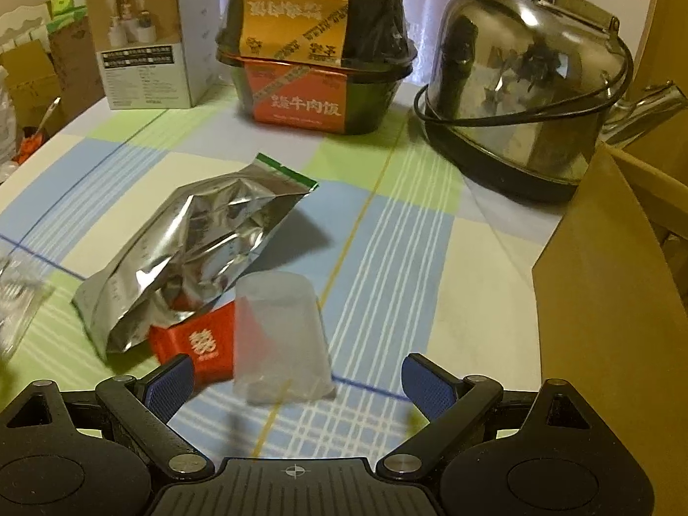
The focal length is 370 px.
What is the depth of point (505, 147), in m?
0.287
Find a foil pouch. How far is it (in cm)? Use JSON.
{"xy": [203, 236], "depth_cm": 22.0}
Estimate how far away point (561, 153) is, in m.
0.260
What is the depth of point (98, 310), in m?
0.206
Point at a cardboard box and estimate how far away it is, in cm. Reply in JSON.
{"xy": [154, 19], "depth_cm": 32.4}
